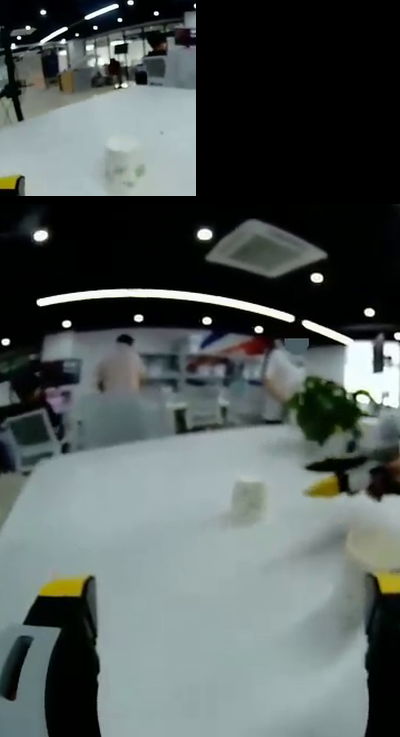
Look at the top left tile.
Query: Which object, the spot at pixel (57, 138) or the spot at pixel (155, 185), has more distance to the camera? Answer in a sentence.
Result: That would be the spot at pixel (57, 138).
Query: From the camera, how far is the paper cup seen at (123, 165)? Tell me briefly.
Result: 0.179 meters or so.
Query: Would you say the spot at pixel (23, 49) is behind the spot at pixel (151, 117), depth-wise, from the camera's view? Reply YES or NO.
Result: YES
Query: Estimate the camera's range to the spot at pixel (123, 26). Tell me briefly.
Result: About 5.657 meters from the camera.
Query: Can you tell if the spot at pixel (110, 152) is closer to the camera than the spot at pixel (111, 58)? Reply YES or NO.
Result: YES
